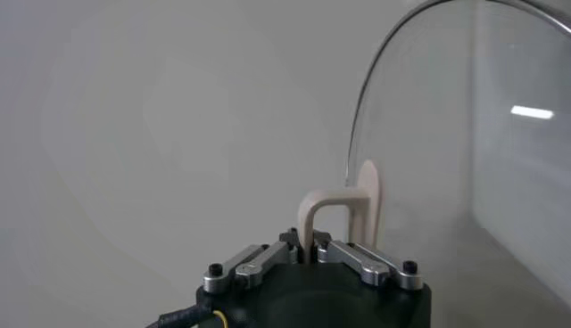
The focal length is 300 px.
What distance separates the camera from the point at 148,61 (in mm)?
617

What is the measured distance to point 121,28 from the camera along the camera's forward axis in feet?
1.993

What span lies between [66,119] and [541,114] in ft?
2.910

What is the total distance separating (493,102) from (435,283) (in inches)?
16.32

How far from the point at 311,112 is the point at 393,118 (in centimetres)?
17.7

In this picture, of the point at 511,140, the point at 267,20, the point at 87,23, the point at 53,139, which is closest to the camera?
the point at 511,140

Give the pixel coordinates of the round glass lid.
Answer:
[464, 160]

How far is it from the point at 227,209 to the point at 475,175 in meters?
0.521

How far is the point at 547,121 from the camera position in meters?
0.379

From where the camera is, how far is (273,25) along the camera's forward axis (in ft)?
1.849

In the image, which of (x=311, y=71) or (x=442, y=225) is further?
(x=442, y=225)

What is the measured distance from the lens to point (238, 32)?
57.3 cm

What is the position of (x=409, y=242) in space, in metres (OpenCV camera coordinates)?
(0.275, 0.165, 0.654)

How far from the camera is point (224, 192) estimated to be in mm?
648

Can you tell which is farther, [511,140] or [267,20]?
[267,20]

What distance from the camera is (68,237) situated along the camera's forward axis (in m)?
0.719

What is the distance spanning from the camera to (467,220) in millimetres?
626

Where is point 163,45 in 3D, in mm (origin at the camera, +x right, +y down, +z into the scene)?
(-252, -256, 604)
